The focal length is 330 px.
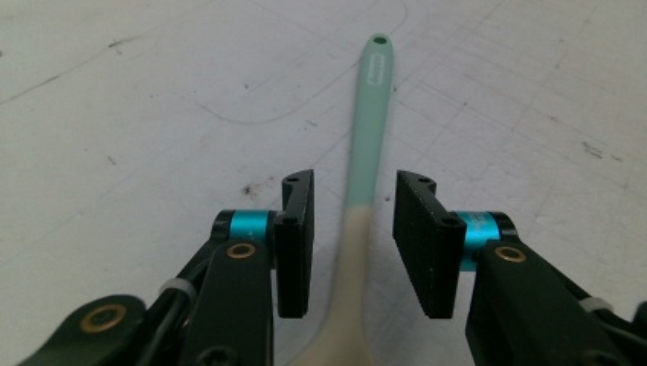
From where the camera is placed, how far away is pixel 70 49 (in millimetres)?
167

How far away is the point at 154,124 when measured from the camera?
0.465ft

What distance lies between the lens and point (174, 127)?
0.463 ft

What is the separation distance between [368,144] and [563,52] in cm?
13.8

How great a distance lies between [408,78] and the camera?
165mm

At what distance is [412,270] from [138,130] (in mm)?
124

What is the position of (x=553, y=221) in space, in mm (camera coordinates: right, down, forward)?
(86, 15, 123)

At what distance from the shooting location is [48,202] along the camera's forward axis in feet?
0.391

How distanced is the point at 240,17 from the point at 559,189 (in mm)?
181

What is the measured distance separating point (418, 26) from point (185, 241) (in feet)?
0.556

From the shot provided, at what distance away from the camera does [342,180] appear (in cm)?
13.0

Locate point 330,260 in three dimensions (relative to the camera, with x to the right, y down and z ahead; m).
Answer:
(0.002, 0.026, 0.112)

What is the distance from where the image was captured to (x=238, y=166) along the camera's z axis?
0.430 ft

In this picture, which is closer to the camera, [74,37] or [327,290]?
[327,290]

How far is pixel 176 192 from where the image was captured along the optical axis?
0.405 feet

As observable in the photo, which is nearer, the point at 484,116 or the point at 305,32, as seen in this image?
the point at 484,116

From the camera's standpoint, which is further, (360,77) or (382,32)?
(382,32)
